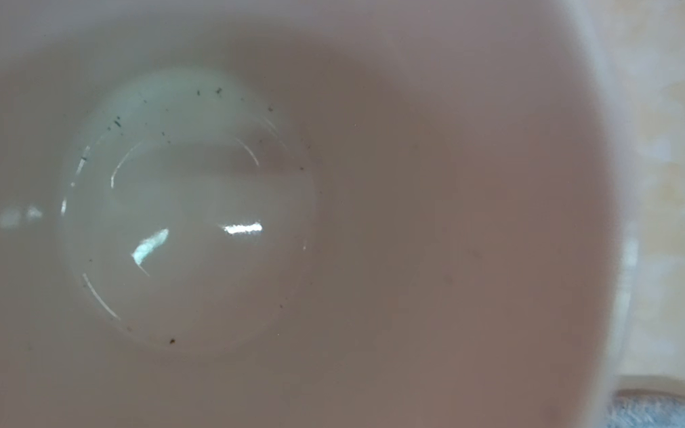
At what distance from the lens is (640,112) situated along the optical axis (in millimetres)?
171

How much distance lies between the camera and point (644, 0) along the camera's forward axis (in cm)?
17.3

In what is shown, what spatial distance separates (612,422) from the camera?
0.516 ft

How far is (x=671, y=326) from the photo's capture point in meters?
0.172

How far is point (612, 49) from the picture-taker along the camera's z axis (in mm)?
169
